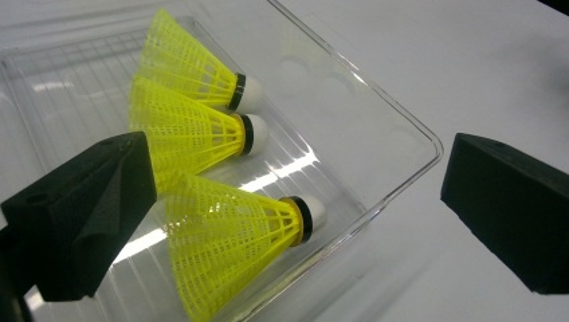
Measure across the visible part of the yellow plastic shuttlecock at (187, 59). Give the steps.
Physical size ~ 7.6 cm
Endpoints: (146, 39), (259, 96)
Apparent size = sqrt((259 - 146)**2 + (96 - 39)**2) = 127 px
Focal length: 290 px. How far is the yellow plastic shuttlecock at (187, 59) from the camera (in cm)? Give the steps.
Depth = focal length * physical size / apparent size = 290 * 7.6 / 127 = 17.4 cm
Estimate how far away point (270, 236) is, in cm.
13.9
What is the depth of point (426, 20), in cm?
36.8
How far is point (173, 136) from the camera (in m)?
0.15
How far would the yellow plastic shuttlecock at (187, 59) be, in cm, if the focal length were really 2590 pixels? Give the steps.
Depth = focal length * physical size / apparent size = 2590 * 7.6 / 127 = 155.0 cm
